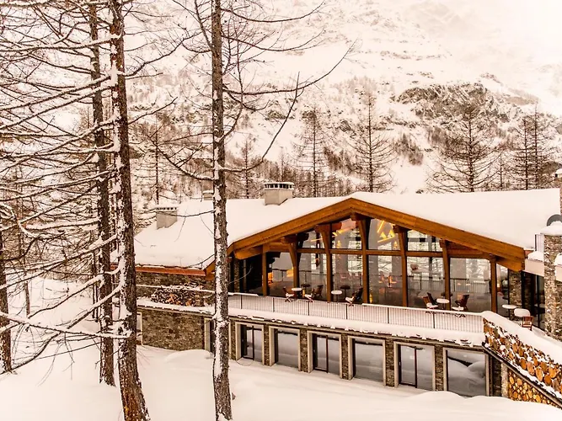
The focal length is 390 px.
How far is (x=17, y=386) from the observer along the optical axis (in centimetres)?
1034

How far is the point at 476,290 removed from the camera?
14.4 meters

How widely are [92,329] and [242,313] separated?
9.19 m

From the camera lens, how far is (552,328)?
9.87 m

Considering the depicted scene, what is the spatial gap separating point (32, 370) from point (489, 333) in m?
13.5

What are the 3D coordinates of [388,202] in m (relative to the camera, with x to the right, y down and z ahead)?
(3.77, -0.28, 13.86)

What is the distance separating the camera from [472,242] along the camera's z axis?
12471mm

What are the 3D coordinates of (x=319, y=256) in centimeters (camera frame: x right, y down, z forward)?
(164, 195, 1677)

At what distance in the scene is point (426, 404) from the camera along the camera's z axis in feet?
31.2

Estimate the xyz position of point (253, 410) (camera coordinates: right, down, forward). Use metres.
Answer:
(-0.67, 4.81, 9.47)

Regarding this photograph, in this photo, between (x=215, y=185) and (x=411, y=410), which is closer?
(x=215, y=185)

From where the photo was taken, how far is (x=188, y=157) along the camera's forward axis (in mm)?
6864

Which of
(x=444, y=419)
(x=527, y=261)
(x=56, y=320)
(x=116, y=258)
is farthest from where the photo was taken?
(x=56, y=320)

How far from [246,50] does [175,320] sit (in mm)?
12449

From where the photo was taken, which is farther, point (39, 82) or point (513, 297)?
point (513, 297)

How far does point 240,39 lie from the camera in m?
7.46

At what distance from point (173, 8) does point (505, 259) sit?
11.7 metres

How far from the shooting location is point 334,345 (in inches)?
583

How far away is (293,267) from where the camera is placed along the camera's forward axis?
1640cm

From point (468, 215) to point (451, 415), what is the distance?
735 centimetres

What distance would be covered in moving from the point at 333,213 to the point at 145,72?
8620 millimetres

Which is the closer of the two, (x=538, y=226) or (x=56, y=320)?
(x=538, y=226)

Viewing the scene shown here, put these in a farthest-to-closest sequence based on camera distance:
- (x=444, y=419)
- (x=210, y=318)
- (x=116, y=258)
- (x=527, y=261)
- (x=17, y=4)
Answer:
(x=210, y=318) → (x=527, y=261) → (x=444, y=419) → (x=116, y=258) → (x=17, y=4)
